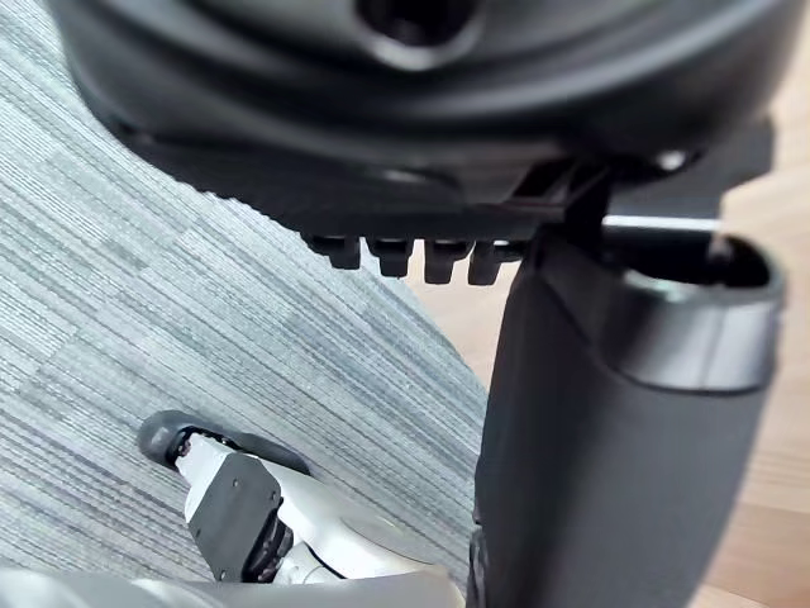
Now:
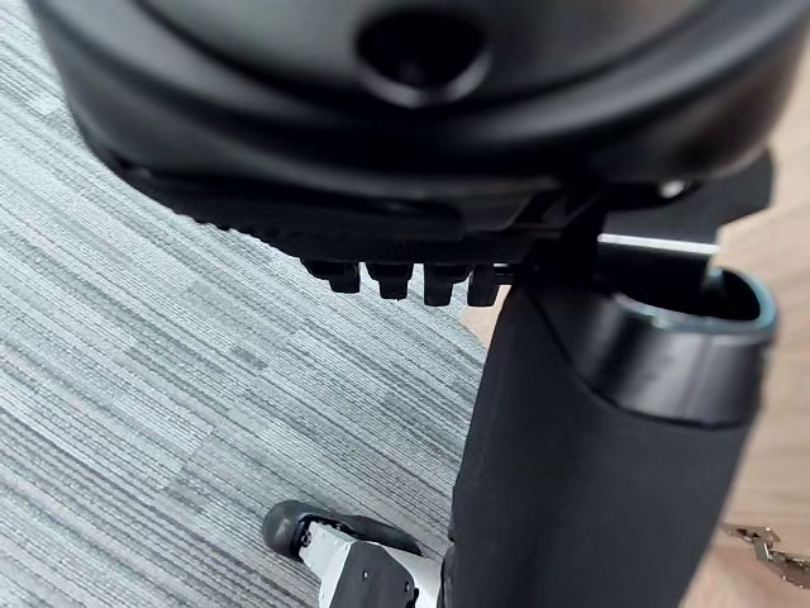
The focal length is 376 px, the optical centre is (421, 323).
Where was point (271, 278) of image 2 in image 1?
hidden
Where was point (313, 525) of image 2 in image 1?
[194, 436]
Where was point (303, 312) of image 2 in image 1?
[195, 209]
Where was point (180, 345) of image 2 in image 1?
[35, 228]
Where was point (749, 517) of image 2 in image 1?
hidden
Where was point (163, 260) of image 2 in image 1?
[18, 121]
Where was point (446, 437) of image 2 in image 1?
[350, 364]
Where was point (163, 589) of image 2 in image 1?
[16, 496]
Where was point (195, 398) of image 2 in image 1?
[54, 293]
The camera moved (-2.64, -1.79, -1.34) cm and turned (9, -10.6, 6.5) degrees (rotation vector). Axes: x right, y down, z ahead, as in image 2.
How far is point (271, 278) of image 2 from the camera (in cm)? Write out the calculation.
Same point in image 1: hidden, so can't triangulate
Estimated depth ≈ 55.5 cm
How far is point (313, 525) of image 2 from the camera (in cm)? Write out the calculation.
Same point in image 1: (194, 436)
Lens distortion: small
With the camera's turn undone = (194, 436) rotated by (-9, 10.6, -6.5) degrees = (286, 512)
Shift in x = 286 - 313 = -27 px
Pixels from centre = 286 - 421 = -135 px
Depth = (focal length * move right - pixels from centre * move ahead) / shift = (376 * (-2.64) - (-135) * (-1.34)) / (-27) = (-992.64 - 180.9) / (-27) = -1173.54 / (-27) = 43.5 cm
